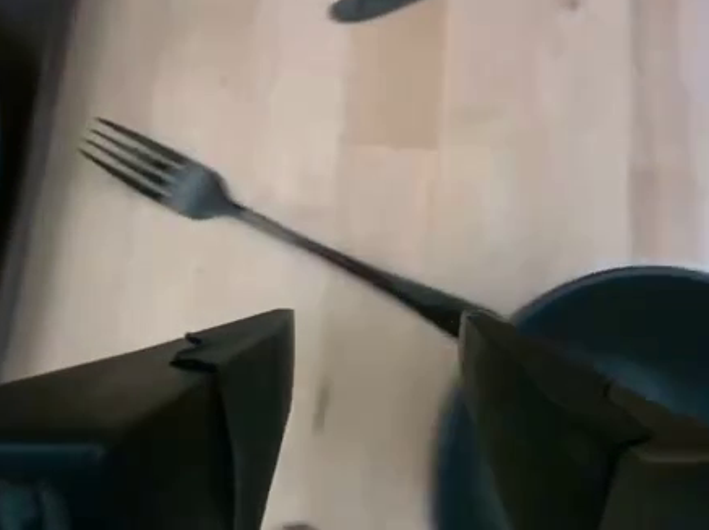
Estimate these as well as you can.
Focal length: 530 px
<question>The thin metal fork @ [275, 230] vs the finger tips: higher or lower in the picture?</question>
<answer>In the picture, the thin metal fork @ [275, 230] appears higher than the finger tips.</answer>
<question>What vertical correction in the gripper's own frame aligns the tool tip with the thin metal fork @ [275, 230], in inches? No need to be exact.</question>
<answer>The up/down offset of the thin metal fork @ [275, 230] from the tool axis, in the end effector's frame, is 1 inch down.</answer>
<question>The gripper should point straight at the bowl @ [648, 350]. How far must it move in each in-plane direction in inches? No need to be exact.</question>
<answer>The planar move that aligns the end effector with the bowl @ [648, 350] is 5 inches right and 2 inches down.</answer>
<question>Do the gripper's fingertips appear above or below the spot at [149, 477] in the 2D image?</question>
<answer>In the 2D image, the gripper's fingertips are above the spot at [149, 477].</answer>
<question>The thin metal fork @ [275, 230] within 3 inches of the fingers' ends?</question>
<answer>no</answer>
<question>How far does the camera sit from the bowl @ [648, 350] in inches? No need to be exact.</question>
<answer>The distance from the camera to the bowl @ [648, 350] comes out to 8 inches.</answer>
